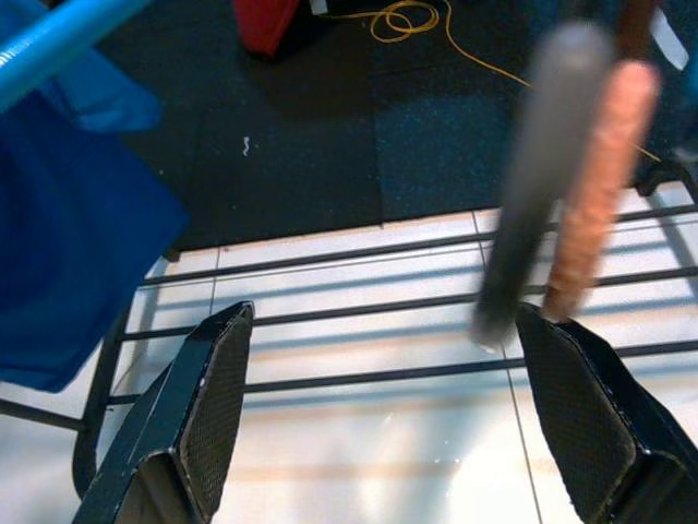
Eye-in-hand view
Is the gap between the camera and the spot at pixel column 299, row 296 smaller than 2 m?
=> yes
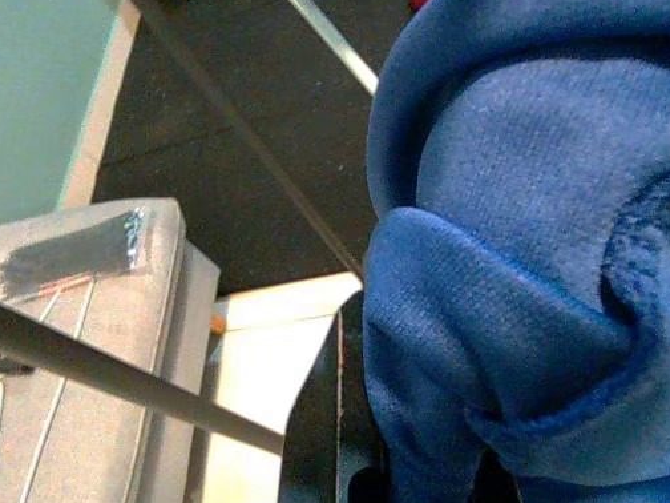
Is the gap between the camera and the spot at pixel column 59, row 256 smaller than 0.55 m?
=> no
